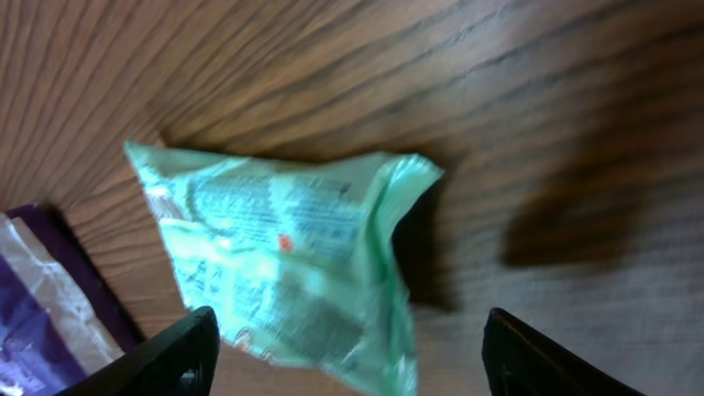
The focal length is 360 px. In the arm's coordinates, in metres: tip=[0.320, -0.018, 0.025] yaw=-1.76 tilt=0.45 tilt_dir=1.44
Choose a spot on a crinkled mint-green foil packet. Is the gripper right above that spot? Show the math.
Crinkled mint-green foil packet: pixel (277, 226)
Spot straight below the gripper: (378, 280)
Offset right in the image ≈ -0.036 m
Offset up in the image ≈ 0.011 m
Image right, in the arm's axes = (cos(yaw), sin(yaw)) = (cos(-1.76), sin(-1.76)) = (-0.188, -0.982)
Image up, in the arm's axes = (-sin(yaw), cos(yaw)) = (0.982, -0.188)
Move = offset right × image right + offset up × image up = -0.036 × (-0.188, -0.982) + 0.011 × (0.982, -0.188) = (0.018, 0.033) m
Target = tip + move = (0.320, -0.018) + (0.018, 0.033) = (0.338, 0.015) m
Length of the move = √(0.018² + 0.033²) = 0.038 m
Lined up (within 0.02 m)? 0.038 ≥ 0.02, so no
